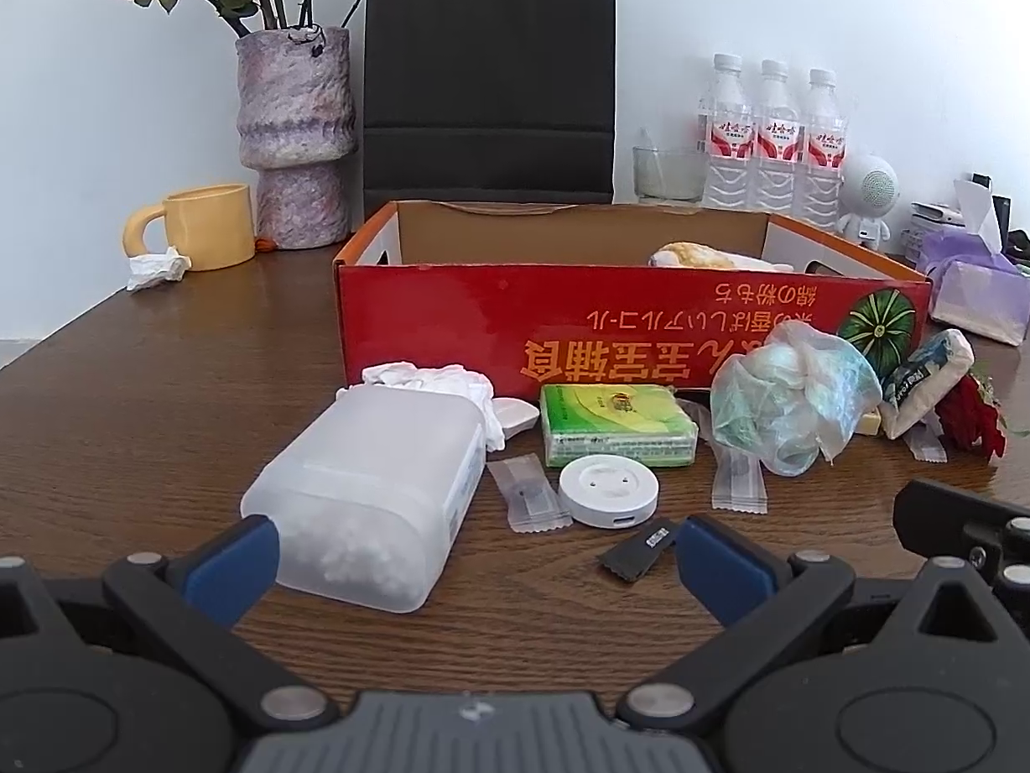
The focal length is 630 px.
Q1. For the shortest reach from an image edge to the yellow mug at <206, 227>, should the arm enter from the left or right edge?
A1. Left.

Q2. Would a gripper moving from the white round disc at <609, 489> to the yellow mug at <206, 227> need to go leftward in the frame?
A2. Yes.

Q3. Which of the green tissue pack at <617, 425> or the yellow mug at <206, 227> has the larger y coordinate if y increases upward in the image?
A3. The yellow mug.

